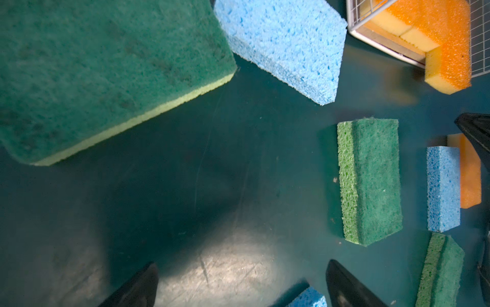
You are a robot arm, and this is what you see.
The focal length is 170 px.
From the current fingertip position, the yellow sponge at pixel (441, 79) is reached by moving 23.7cm right, 7.9cm up and 16.2cm forward.
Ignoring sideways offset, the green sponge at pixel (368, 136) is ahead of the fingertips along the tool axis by 9.2cm.
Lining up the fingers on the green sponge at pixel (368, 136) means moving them 11.8cm right and 3.6cm up.
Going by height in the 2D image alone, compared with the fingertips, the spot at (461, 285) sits lower.
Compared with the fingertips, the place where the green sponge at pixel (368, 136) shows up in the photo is higher.
